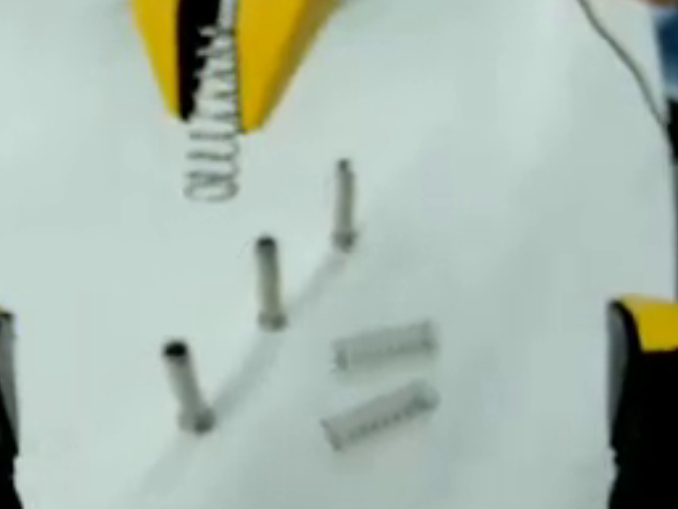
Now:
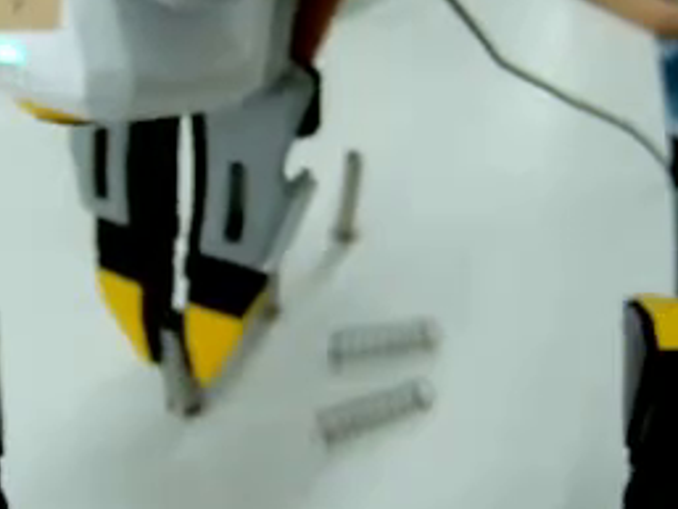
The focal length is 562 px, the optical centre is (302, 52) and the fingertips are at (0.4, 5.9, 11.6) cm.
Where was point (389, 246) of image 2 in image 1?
[389, 248]
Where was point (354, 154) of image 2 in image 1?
[346, 162]
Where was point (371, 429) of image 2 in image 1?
[376, 434]
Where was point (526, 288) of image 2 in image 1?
[524, 281]
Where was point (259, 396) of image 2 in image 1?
[267, 408]
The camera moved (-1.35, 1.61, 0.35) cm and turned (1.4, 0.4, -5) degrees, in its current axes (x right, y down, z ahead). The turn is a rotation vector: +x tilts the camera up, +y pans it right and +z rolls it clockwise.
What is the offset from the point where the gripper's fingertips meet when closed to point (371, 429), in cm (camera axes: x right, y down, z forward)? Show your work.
Same point in image 1: (376, 434)
Lens distortion: too large to triangulate
Estimated depth: about 20.2 cm
Right of the camera: about 3.0 cm
Down from the camera: about 16.3 cm
From the fingertips = (right, down, depth) - fingertips = (3.0, 16.3, 20.2) - (0.4, 5.9, 11.6) = (2.6, 10.4, 8.6) cm
Would closing now pinch that exact spot? no
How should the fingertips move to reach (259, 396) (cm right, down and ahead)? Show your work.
Same point in image 1: (267, 408)
Lens distortion: too large to triangulate
Estimated depth: about 21.6 cm
Right of the camera: about -1.9 cm
Down from the camera: about 15.4 cm
From the fingertips = (right, down, depth) - fingertips = (-1.9, 15.4, 21.6) - (0.4, 5.9, 11.6) = (-2.3, 9.5, 10.0) cm
Would closing now pinch that exact spot? no
